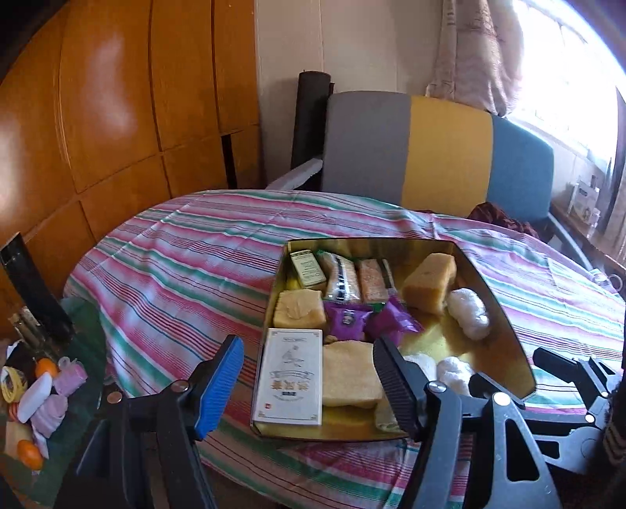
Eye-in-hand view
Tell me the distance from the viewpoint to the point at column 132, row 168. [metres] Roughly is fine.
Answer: 0.64
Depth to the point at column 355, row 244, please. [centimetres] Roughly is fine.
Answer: 36
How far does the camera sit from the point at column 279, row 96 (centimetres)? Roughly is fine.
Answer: 113
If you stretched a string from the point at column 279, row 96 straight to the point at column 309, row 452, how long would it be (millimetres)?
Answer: 1549
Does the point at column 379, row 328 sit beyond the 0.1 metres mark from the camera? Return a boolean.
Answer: True
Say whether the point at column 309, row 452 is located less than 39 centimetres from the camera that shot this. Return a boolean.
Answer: True
